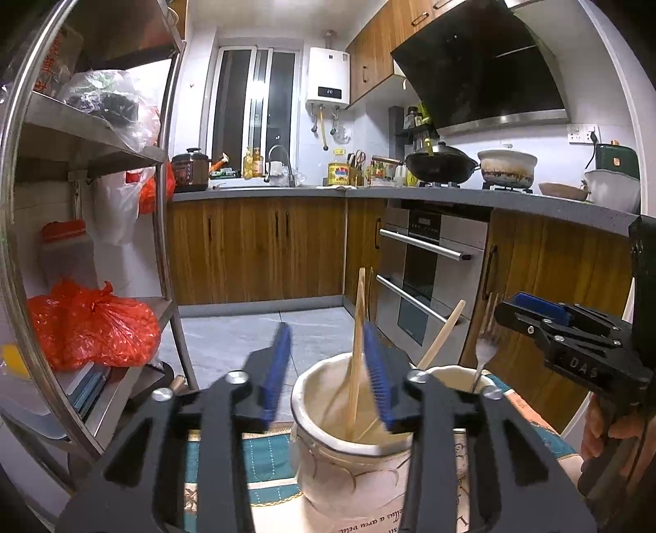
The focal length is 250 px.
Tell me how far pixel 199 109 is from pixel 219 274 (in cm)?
127.7

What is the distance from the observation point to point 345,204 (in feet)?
5.071

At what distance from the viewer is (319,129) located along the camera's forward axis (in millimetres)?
1868

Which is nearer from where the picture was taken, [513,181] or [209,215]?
[513,181]

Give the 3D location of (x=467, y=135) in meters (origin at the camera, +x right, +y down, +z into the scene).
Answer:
(0.830, -0.780, 1.154)

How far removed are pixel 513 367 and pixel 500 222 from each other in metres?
0.376

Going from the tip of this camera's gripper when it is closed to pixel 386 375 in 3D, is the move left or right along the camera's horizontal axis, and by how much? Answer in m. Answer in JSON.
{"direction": "right", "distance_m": 0.023}

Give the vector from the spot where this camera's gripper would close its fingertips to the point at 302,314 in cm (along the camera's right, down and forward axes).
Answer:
(-14.4, 25.9, 148.6)

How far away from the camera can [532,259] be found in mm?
435

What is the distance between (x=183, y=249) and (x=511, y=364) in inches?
63.45

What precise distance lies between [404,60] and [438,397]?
1.632m

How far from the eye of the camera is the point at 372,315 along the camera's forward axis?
4.294 feet

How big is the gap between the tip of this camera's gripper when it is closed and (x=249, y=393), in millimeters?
61

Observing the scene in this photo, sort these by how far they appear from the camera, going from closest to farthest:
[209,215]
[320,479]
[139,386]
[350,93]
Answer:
1. [320,479]
2. [139,386]
3. [209,215]
4. [350,93]

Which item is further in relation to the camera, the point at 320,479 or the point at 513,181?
the point at 513,181

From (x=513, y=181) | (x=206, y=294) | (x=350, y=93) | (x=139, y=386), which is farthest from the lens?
(x=350, y=93)

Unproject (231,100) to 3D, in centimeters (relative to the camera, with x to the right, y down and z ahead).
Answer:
(-81.2, -145.5, 171.8)

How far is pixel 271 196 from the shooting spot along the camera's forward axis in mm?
1410

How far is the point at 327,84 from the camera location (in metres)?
1.631

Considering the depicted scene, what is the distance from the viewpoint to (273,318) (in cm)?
153.9

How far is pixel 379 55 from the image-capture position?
1.196 metres

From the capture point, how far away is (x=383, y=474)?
0.314 feet

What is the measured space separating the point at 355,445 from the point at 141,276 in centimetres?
140.3

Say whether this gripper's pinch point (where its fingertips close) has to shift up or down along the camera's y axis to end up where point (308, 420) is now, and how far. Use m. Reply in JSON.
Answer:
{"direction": "down", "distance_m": 0.040}

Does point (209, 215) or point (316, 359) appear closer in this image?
point (316, 359)

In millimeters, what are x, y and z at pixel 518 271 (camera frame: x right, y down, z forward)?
(466, 5, 481)

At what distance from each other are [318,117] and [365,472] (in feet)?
7.227
